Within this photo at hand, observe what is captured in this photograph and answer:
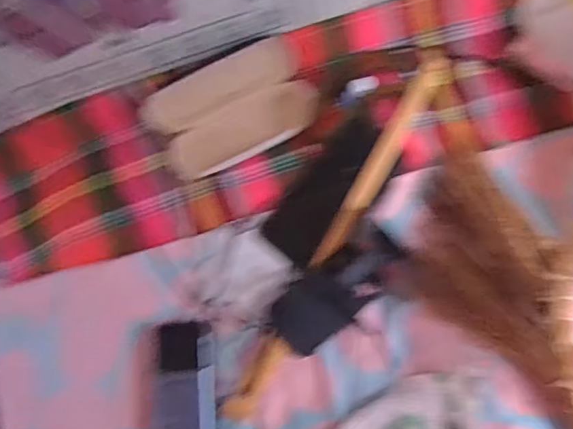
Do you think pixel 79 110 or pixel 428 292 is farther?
pixel 79 110

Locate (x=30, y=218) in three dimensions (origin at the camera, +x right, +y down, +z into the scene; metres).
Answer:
(-0.283, 0.007, 0.575)

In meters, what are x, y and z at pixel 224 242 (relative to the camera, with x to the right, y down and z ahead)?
(-0.064, 0.031, 0.523)

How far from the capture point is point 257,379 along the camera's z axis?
0.488 meters

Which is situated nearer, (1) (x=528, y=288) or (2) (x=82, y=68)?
(1) (x=528, y=288)

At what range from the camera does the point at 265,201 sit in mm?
530

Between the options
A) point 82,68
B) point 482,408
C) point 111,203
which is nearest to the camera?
point 482,408

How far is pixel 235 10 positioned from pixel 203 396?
0.374m

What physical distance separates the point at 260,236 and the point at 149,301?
13.9 cm

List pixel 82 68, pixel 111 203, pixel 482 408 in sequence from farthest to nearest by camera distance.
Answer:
pixel 111 203 → pixel 82 68 → pixel 482 408

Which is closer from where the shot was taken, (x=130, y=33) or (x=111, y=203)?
(x=130, y=33)

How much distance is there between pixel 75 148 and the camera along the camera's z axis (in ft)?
1.847

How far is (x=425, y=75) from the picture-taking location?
0.516 m

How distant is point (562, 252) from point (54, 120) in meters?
0.538

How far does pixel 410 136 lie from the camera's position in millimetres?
505

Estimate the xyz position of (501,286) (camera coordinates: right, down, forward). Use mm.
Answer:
(211, 70, 455)

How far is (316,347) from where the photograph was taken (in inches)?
19.23

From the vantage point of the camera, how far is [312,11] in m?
0.497

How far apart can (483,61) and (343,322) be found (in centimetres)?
31.5

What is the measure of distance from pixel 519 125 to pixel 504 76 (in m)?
0.055

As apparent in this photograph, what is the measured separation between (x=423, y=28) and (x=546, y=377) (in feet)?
1.245

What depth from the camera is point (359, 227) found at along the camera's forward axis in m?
0.500

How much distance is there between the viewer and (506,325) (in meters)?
0.447
